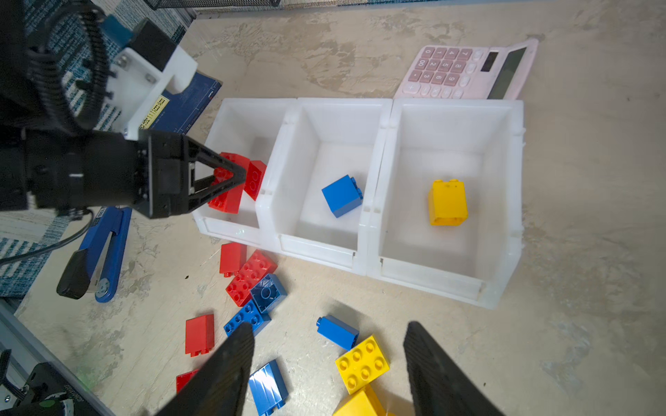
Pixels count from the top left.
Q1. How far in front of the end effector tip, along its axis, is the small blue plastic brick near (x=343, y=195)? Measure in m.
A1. approx. 0.20 meters

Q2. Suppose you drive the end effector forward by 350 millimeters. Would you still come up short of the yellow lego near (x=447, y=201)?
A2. no

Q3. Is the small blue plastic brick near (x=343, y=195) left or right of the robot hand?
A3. right

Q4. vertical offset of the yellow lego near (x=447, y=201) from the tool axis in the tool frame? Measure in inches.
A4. 1 inch down

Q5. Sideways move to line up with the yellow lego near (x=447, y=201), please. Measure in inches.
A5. 5 inches to the right

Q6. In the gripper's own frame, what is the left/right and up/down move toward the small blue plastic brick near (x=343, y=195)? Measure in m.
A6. 0.02 meters to the right and 0.03 meters down

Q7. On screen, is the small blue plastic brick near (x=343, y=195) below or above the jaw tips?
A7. above

